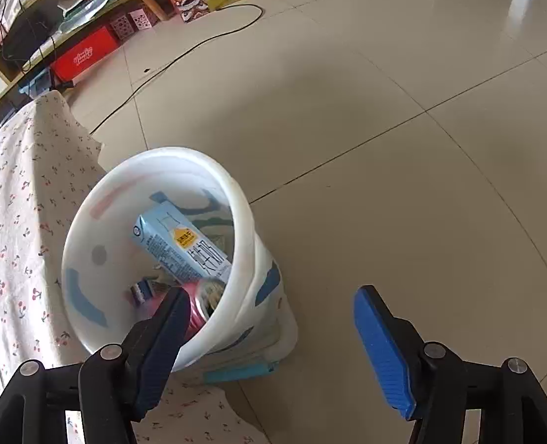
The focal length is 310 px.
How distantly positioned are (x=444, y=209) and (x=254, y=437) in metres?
0.481

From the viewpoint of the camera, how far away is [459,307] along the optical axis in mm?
429

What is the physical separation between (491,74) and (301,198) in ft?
2.134

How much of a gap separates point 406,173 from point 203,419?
521 millimetres

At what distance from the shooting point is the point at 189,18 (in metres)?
0.893

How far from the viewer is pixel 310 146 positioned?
596 mm

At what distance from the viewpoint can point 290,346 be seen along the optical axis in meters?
0.348

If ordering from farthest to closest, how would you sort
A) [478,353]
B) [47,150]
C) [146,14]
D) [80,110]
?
[146,14] > [80,110] > [478,353] > [47,150]

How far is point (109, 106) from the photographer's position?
791mm

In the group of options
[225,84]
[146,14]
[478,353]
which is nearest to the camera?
[478,353]

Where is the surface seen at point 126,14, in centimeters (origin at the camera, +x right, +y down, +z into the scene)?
(-57.8, -81.3, 88.9)

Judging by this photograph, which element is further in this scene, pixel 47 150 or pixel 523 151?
pixel 523 151

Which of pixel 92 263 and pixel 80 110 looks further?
pixel 80 110

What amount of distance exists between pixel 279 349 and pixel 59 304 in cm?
24.6

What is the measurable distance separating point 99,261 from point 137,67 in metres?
0.847

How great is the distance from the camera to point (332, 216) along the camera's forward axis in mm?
533

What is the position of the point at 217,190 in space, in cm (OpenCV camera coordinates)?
(-4.9, -2.7, 26.2)

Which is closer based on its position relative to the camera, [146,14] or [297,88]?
[297,88]

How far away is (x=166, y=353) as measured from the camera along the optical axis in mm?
85

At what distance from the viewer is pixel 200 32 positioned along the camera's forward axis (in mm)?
861

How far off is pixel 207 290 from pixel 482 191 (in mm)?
536

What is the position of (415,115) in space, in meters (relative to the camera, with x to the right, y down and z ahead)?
(0.311, -0.231, 0.585)

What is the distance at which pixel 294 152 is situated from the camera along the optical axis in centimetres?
59.9
